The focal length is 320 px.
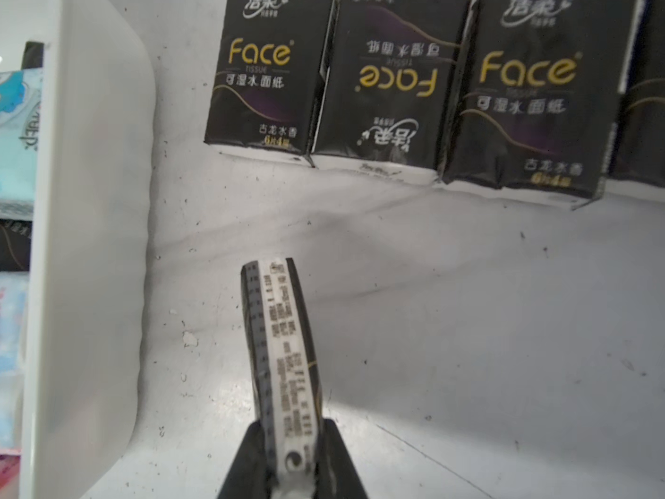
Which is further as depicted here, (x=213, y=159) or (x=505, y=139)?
(x=213, y=159)

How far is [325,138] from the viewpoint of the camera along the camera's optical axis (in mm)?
124

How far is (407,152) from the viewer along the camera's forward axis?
119mm

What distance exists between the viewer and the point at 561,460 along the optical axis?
0.427 ft

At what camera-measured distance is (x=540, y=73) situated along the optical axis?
11.4cm

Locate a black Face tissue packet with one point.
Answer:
(281, 346)

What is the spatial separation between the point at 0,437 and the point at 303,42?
166 millimetres

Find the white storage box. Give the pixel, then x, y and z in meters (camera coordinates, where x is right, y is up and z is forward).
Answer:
(86,218), at (-0.092, 0.011, 0.108)

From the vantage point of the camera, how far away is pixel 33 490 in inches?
3.40

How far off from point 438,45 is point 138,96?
0.416 feet

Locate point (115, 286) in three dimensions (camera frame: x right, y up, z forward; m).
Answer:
(-0.093, -0.015, 0.126)

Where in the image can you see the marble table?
(490, 366)

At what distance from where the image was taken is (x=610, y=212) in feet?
0.432

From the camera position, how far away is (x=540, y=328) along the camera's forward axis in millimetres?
132

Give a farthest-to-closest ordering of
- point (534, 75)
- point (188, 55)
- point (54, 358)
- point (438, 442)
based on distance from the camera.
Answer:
point (188, 55) → point (438, 442) → point (534, 75) → point (54, 358)

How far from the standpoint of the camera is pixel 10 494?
10.6 cm

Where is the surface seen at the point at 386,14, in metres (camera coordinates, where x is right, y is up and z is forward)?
(0.019, 0.081, 0.123)

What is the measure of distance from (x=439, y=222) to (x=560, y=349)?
6.3 centimetres

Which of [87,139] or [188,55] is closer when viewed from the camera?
[87,139]

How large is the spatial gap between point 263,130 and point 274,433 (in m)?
0.102
